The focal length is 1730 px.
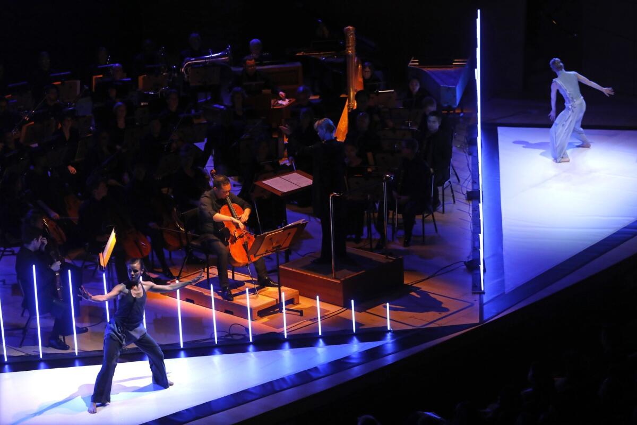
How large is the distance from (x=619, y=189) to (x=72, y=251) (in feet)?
22.9

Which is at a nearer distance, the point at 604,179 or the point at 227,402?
the point at 227,402

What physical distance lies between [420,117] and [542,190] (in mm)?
1739

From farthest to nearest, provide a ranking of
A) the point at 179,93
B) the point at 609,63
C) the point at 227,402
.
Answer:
the point at 609,63 > the point at 179,93 > the point at 227,402

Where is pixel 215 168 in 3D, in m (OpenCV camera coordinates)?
(-1.16, -0.49, 19.31)

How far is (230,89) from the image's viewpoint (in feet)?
74.6

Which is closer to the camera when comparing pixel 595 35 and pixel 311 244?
pixel 311 244

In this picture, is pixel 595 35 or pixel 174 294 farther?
pixel 595 35

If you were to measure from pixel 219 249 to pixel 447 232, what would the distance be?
368cm

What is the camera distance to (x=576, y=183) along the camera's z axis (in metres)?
20.3

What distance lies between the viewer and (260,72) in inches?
875

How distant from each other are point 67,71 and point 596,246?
1129 cm

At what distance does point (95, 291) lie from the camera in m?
15.7

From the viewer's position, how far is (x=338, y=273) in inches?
598

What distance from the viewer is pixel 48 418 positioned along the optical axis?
1170 centimetres

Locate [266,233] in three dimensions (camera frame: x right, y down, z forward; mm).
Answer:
(-426, 171, 14047)

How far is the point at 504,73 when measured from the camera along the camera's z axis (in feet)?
103

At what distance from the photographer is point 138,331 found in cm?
1212

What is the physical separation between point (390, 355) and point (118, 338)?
6.68ft

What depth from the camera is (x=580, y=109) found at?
21.7m

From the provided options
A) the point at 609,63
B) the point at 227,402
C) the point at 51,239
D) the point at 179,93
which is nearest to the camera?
the point at 227,402

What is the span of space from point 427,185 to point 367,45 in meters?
10.8

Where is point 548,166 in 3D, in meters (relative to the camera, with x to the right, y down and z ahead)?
(2.90, -0.58, 21.80)
